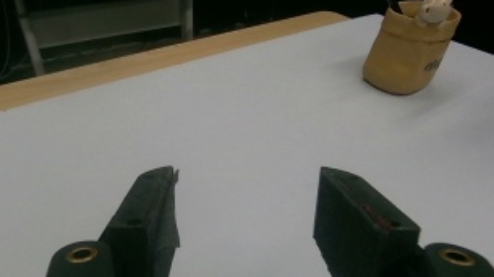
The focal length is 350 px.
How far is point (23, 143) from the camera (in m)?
0.306
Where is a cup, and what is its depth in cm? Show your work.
Pixel: (410, 52)
Edge pixels: (380, 32), (441, 61)
Size in the image = √((441 − 380)² + (61 − 32)²) = 68 px
Physical size ≈ 7.3 cm
Depth = focal length × physical size ÷ size in the image = 350 × 7.3 ÷ 68 = 37.6 cm
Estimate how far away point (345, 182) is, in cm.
9.1
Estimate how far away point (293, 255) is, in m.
0.231
